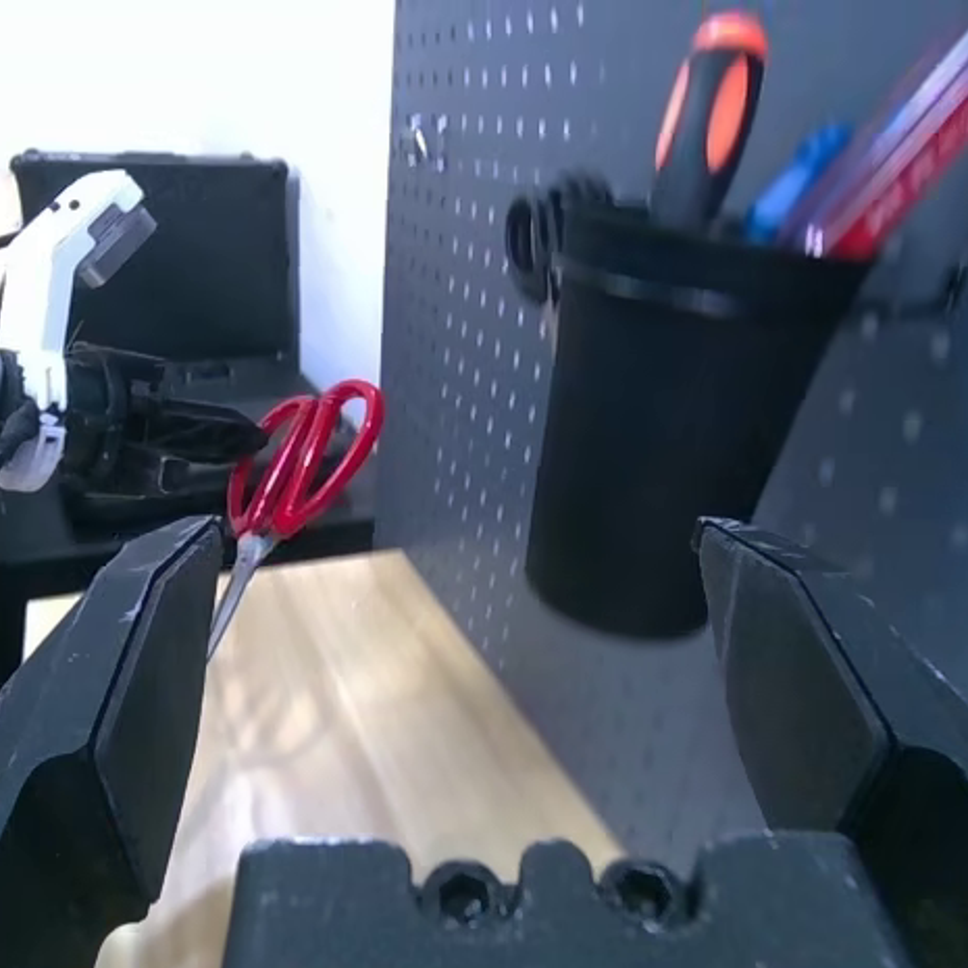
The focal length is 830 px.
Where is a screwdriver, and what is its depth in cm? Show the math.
Position in the image: (719, 84)
Endpoints: (667, 107), (748, 132)
Span in pixels = sqrt((748 - 667)^2 + (132 - 107)^2) = 85 px
Real span ≈ 2.5 cm
Depth = focal length * real span / span in pixels = 830 * 2.5 / 85 = 24.4 cm
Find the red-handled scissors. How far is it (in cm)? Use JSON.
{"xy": [284, 504], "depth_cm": 35.7}
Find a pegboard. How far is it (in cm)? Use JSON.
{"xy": [921, 473], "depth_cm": 24.5}
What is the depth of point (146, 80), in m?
1.803
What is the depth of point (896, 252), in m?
0.244
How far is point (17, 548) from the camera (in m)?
0.864
